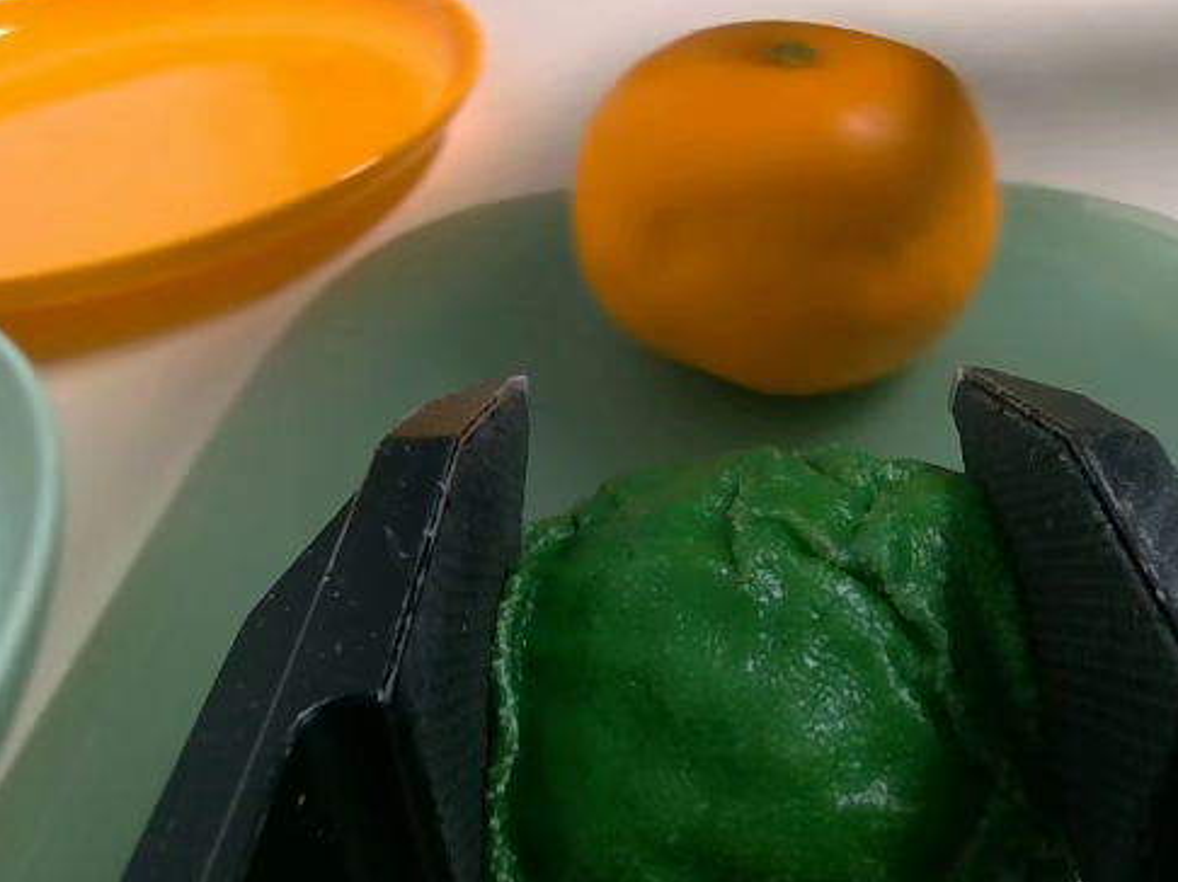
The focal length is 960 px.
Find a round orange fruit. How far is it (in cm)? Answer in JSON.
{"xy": [786, 197], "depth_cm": 14.8}
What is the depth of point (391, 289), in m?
0.21
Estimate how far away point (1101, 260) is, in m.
0.21
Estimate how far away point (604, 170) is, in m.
0.16
